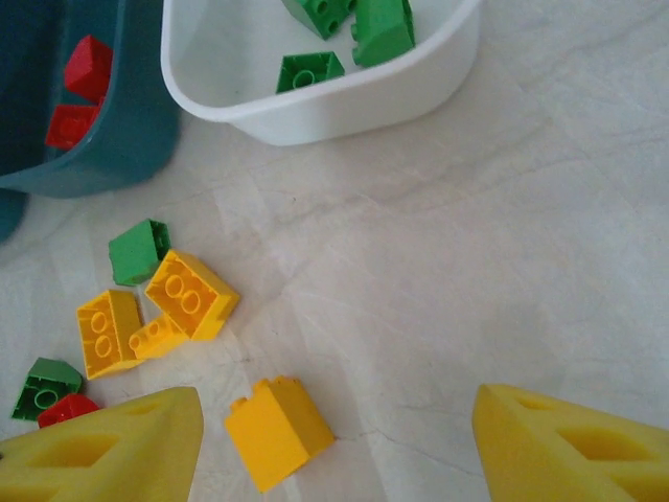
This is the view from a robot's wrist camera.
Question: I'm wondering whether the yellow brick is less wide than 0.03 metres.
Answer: Nope

